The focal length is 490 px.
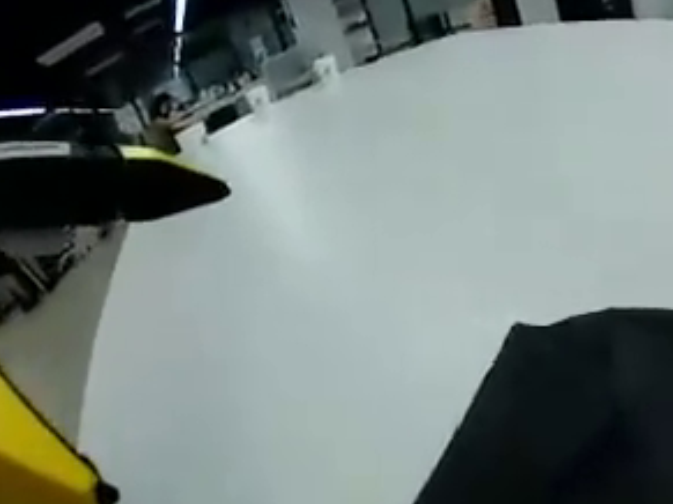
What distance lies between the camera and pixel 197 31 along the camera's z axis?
186.31 inches

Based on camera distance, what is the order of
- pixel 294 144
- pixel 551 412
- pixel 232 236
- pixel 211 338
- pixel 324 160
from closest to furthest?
1. pixel 551 412
2. pixel 211 338
3. pixel 232 236
4. pixel 324 160
5. pixel 294 144

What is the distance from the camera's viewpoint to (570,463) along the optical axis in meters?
0.113

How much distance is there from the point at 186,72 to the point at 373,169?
16.727 feet

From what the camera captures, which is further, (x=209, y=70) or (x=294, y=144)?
(x=209, y=70)

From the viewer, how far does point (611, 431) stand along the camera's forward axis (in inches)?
4.62

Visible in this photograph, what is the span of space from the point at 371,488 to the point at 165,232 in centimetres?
51.7

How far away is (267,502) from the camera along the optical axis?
0.163 meters

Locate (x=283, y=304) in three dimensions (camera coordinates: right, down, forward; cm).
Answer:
(-3.2, 3.0, 29.0)

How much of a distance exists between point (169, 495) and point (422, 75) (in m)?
0.837

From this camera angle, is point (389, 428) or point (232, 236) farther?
point (232, 236)

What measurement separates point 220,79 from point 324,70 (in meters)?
4.057

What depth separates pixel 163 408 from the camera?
25.2 centimetres

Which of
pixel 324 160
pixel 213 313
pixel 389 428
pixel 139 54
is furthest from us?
pixel 139 54

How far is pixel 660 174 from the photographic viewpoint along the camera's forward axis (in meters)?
0.246

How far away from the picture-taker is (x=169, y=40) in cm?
471.2

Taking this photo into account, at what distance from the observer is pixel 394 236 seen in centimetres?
30.6

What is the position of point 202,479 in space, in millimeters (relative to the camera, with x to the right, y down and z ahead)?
(-62, 94, 188)

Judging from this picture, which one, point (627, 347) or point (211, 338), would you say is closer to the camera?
point (627, 347)

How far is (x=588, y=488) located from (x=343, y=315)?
160 mm

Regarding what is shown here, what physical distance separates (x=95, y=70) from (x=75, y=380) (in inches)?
150.68

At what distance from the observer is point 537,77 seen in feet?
1.831

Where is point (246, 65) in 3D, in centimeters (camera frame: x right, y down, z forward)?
(-104.5, -202.3, 499.1)
